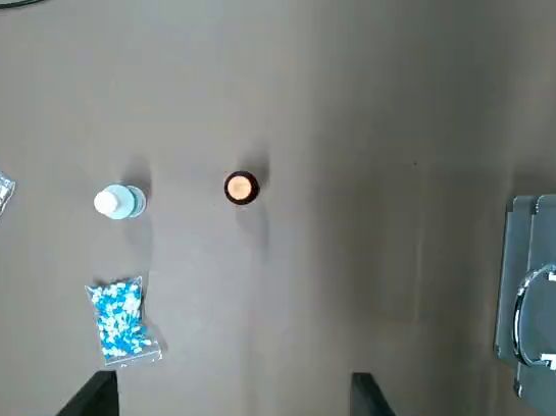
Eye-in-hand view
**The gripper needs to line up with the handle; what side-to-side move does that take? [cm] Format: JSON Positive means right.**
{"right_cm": 31.6}

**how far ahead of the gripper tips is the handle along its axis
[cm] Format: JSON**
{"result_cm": 26.4}

